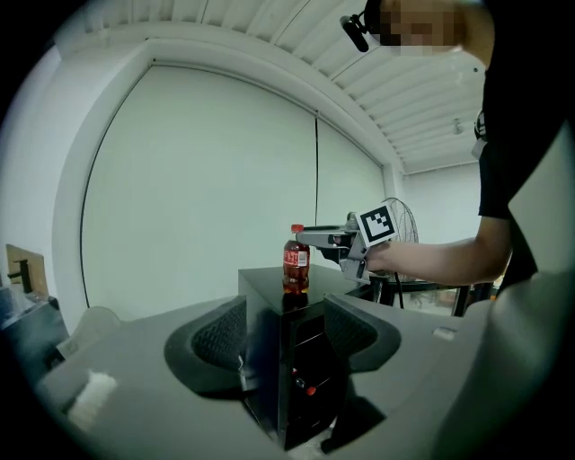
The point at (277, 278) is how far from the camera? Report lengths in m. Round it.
Around 0.41 meters

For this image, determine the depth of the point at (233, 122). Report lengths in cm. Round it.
Around 79 centimeters

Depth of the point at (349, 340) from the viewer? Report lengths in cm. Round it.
Around 6 centimeters

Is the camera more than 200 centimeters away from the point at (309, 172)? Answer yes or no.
No

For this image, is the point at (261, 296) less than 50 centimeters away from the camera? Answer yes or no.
Yes

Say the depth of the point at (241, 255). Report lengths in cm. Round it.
Around 83 centimeters

